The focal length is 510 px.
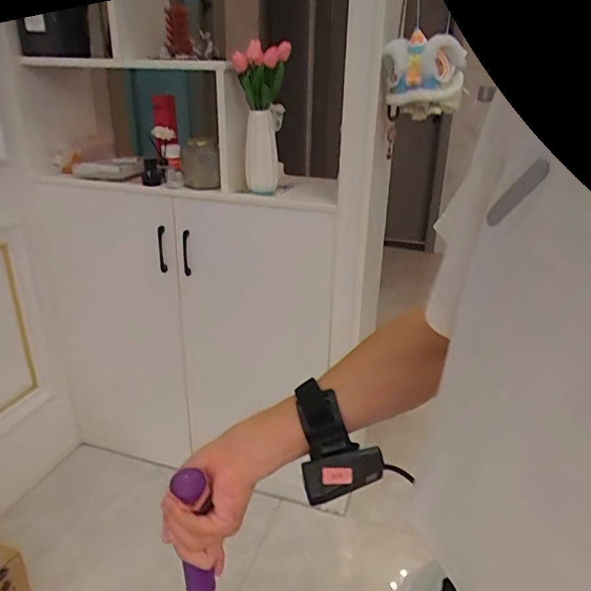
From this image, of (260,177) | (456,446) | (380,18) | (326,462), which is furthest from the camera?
(260,177)

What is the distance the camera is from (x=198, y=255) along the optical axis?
54.42 inches

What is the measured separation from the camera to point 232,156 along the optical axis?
1.242m

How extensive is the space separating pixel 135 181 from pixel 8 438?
34.17 inches

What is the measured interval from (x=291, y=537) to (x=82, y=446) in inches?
33.69

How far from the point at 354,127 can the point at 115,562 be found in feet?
4.325

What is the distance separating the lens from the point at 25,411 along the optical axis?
1.580 meters

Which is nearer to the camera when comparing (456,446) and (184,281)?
(456,446)

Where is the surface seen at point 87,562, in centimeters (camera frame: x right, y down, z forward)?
(-57.2, 73.5, 140.5)

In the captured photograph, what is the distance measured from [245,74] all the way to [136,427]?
1.337 metres

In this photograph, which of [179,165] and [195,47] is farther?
[179,165]

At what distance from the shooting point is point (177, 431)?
6.652 feet

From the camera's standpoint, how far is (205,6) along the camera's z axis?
1986mm

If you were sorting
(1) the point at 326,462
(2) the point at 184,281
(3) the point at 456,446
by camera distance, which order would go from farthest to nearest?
(2) the point at 184,281 > (1) the point at 326,462 > (3) the point at 456,446

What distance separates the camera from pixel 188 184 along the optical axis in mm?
1316

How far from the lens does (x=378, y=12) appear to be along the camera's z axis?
102.9 cm

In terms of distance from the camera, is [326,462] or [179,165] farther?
[179,165]

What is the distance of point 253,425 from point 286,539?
1.045 metres

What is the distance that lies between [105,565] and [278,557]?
48.8 centimetres

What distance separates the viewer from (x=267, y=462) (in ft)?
1.491

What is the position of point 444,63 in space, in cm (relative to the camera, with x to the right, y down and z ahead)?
(29.8, -46.2, 101.9)

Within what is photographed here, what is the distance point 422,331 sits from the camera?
17.67 inches

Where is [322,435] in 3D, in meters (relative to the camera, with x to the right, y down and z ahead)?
(0.023, 0.122, 0.446)
